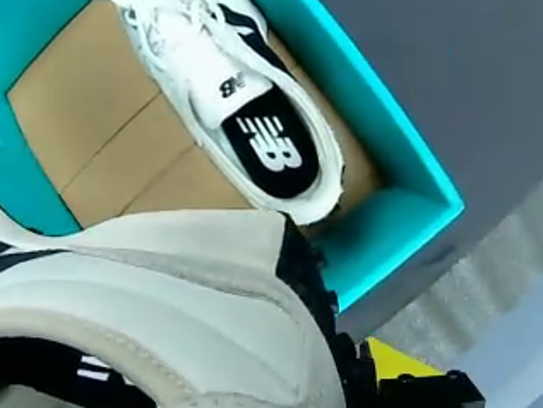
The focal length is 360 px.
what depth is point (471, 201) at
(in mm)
Approximately 350 mm.
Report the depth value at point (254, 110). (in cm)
Approximately 28.9 cm.
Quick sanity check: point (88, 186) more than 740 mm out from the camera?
No.
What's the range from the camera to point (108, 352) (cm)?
Approximately 6.4 cm.
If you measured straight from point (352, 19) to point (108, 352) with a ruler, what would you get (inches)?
Approximately 13.8 in.
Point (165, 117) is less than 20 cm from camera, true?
No.
